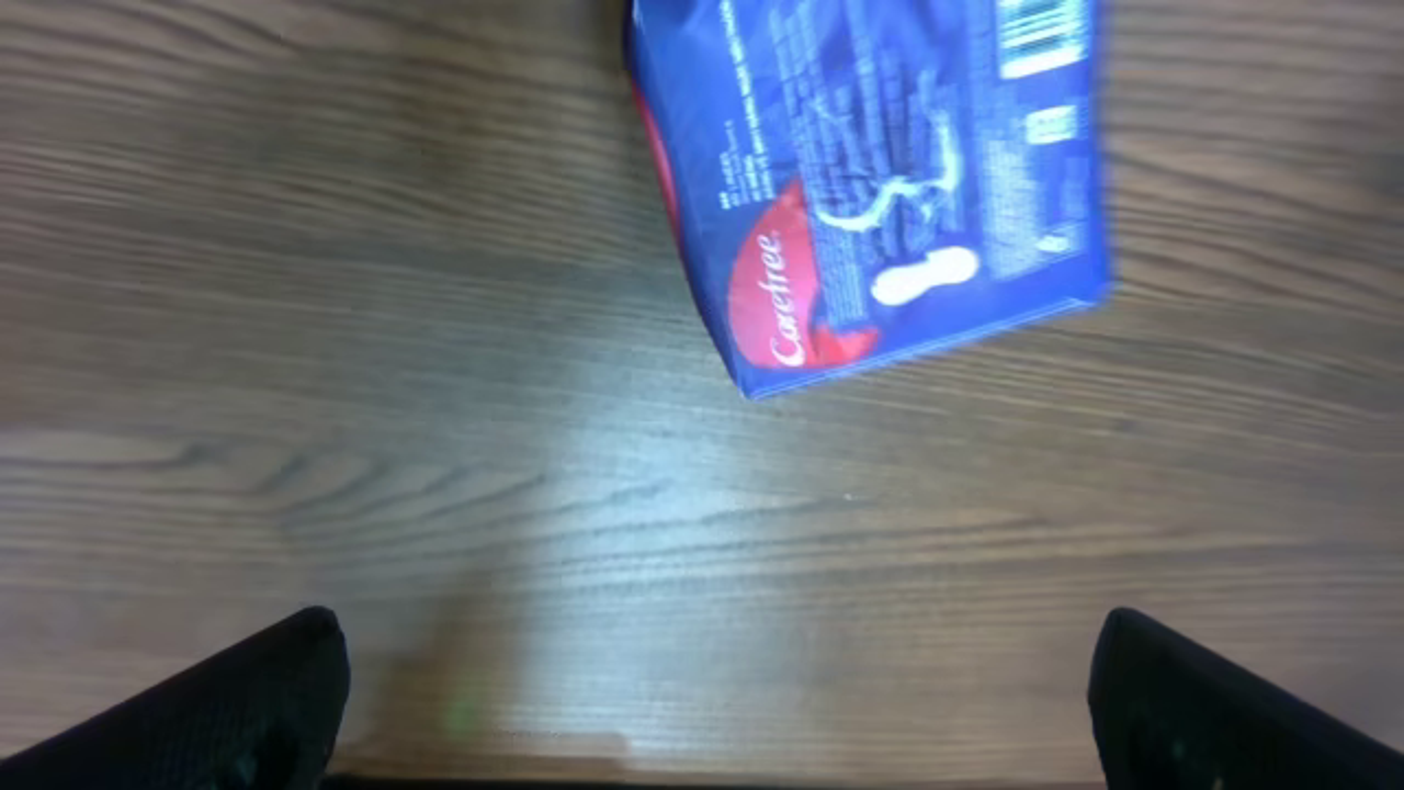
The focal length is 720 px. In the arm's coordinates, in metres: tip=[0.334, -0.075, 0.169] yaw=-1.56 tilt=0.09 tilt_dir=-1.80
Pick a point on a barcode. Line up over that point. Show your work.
Barcode: at (1032, 36)
Going straight down, the gripper lands at: (657, 259)
Gap right in the picture: about 0.092 m
Gap up in the picture: about 0.073 m
Picture right, in the arm's axes = (cos(yaw), sin(yaw)) = (cos(-1.56), sin(-1.56)) = (0.011, -1.000)
Picture up, in the arm's axes = (-sin(yaw), cos(yaw)) = (1.000, 0.011)
Move = gap right * picture right + gap up * picture up = 0.092 * (0.011, -1.000) + 0.073 * (1.000, 0.011) = (0.074, -0.091) m
New position = tip + move = (0.334, -0.075) + (0.074, -0.091) = (0.408, -0.166) m
Distance to move = sqrt(0.074^2 + (-0.091)^2) = 0.117 m
Already lined up (within 0.02 m)? 0.117 >= 0.02, so no
